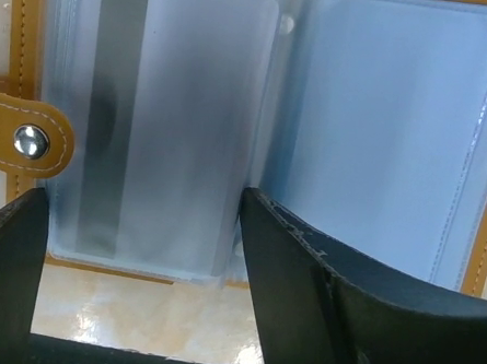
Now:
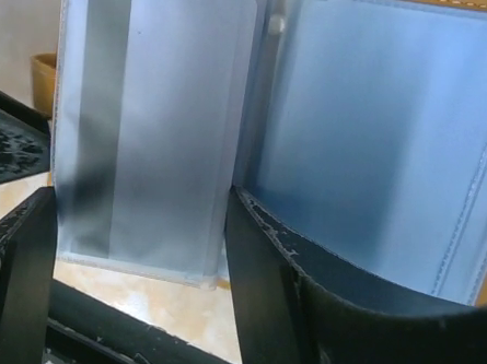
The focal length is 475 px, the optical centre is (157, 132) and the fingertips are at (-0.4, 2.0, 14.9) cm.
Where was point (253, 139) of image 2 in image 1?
[266, 138]
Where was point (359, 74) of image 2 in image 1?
[365, 72]
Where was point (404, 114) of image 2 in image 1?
[405, 110]
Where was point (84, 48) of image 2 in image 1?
[96, 45]
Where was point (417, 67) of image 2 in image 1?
[416, 60]
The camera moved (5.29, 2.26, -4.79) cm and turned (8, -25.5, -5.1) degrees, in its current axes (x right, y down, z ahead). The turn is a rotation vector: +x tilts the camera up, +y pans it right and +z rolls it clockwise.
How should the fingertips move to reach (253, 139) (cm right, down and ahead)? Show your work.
Same point in image 1: (266, 138)
Lens distortion: small
Corrected for the turn = (266, 138) rotated by (-8, 25.5, 5.1) degrees = (533, 239)
Shift in x = 533 − 253 = 280 px
Pixels from centre = 533 − 157 = 376 px
Depth = (focal length × move right − pixels from centre × move ahead) / shift = (475 × 5.29 − 376 × (-4.79)) / 280 = (2512.75 − (-1801.04)) / 280 = 4313.79 / 280 = 15.4 cm
Right of the camera = (x − centre x) × depth / focal length = (253 − 157) × 15.4 / 475 = 3.1 cm
Down from the camera = (y − centre y) × depth / focal length = (139 − 132) × 15.4 / 475 = 0.2 cm
From the fingertips = (right, down, depth) − fingertips = (3.1, 0.2, 15.4) − (-0.4, 2.0, 14.9) = (3.5, -1.8, 0.5) cm
Between the fingers? no
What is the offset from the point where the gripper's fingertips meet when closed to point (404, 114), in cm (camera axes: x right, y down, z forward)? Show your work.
Same point in image 1: (405, 110)
Lens distortion: small
Corrected for the turn = (405, 110) rotated by (-8, 25.5, 5.1) degrees = (791, 229)
Shift in x = 791 − 404 = 387 px
Pixels from centre = 791 − 157 = 634 px
Depth = (focal length × move right − pixels from centre × move ahead) / shift = (475 × 5.29 − 634 × (-4.79)) / 387 = (2512.75 − (-3036.86)) / 387 = 5549.61 / 387 = 14.3 cm
Right of the camera = (x − centre x) × depth / focal length = (404 − 157) × 14.3 / 475 = 7.4 cm
Down from the camera = (y − centre y) × depth / focal length = (114 − 132) × 14.3 / 475 = -0.5 cm
From the fingertips = (right, down, depth) − fingertips = (7.4, -0.5, 14.3) − (-0.4, 2.0, 14.9) = (7.8, -2.5, -0.6) cm
Between the fingers? no
